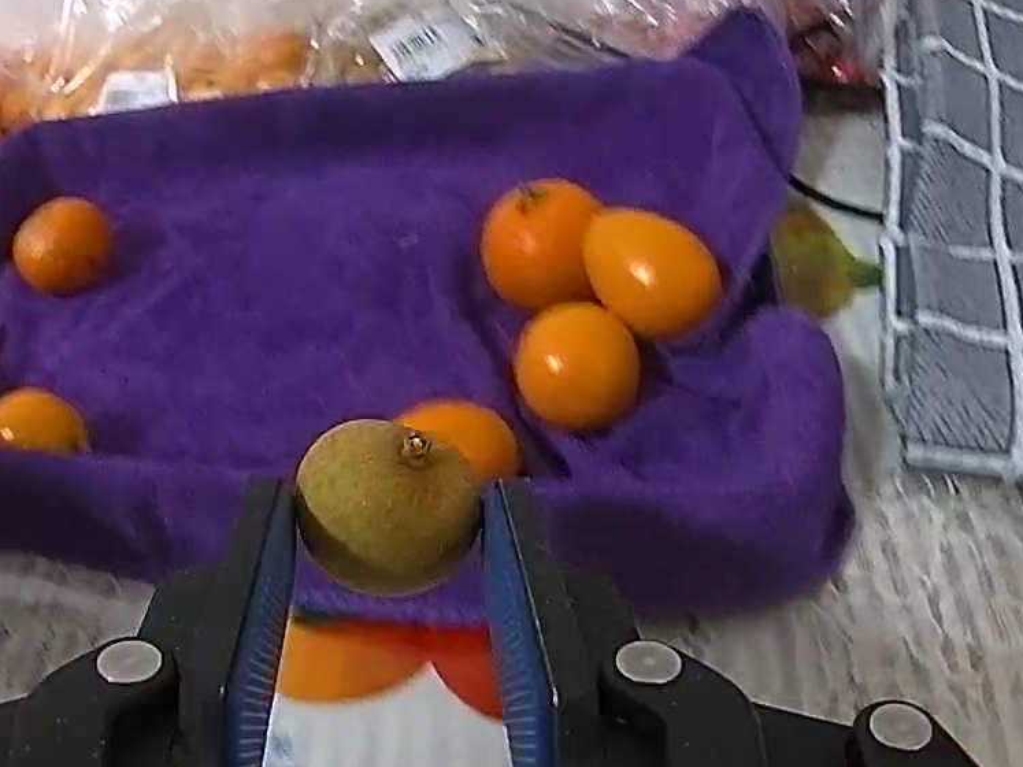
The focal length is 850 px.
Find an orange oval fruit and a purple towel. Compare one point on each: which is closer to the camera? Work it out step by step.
Orange oval fruit: pixel (573, 354), depth: about 21.3 cm
Purple towel: pixel (291, 280), depth: about 30.7 cm
Compare the depths: 21.3 < 30.7
Closer: orange oval fruit
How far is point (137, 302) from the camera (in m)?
0.313
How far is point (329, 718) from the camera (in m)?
0.177
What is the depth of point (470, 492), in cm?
11.8
